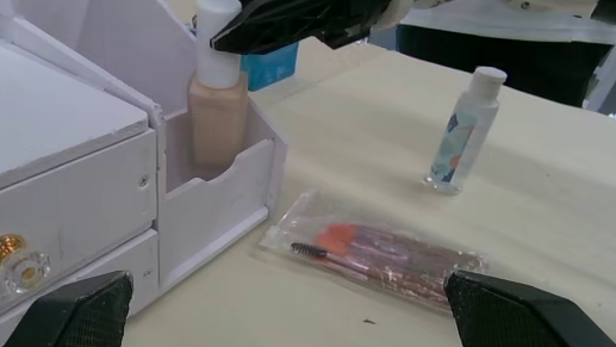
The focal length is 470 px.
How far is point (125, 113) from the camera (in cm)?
20.1
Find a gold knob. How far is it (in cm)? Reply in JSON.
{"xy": [5, 245], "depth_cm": 16.6}
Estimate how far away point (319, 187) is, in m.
0.387
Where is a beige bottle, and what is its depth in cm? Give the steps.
Position in the image: (219, 86)
Endpoints: (190, 87), (246, 87)
Size in the image = 246 - 190 = 56 px
Real size ≈ 3.5 cm
Depth = focal length × real size / size in the image = 470 × 3.5 / 56 = 29.4 cm
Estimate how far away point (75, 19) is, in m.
0.327
